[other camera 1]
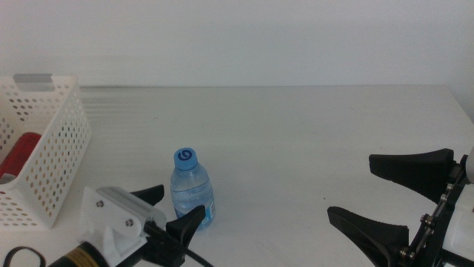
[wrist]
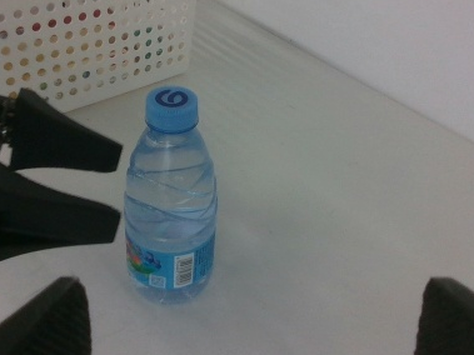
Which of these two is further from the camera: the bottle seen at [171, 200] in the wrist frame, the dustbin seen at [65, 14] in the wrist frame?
That would be the dustbin.

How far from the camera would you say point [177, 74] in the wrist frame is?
67.8 cm from the camera.

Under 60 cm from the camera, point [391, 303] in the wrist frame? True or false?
True

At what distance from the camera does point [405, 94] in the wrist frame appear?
It's 67.9 cm away.

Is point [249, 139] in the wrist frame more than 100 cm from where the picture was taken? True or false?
False

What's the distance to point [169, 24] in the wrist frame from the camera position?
I'd say 62.6 cm.

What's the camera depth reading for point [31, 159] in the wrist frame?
The depth is 36.2 cm.

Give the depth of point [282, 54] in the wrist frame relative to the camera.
About 73.3 cm.

